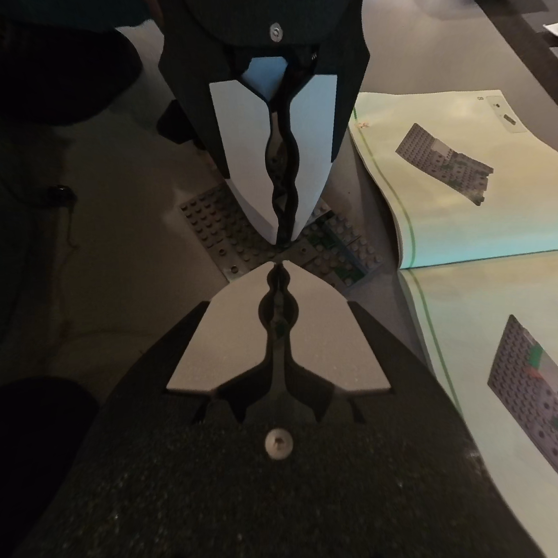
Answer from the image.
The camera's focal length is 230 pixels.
**the point at 416,437 vs the point at 260,339, which is further away
A. the point at 416,437 B. the point at 260,339**
B. the point at 260,339

**How far into the scene is the point at 176,195, counting from the camera?
A. 18.8 cm B. 29.9 cm**
A. 18.8 cm

**Who's farther from the camera here, the point at 181,157 or the point at 231,339?
A. the point at 231,339 B. the point at 181,157**
B. the point at 181,157

**Where along the depth axis is the point at 294,330, counting from the camera?
A. 0.8 cm B. 1.7 cm C. 3.7 cm D. 8.2 cm**
D. 8.2 cm

**Report the depth value at the point at 182,46.
A. 9.5 cm B. 20.7 cm**
A. 9.5 cm

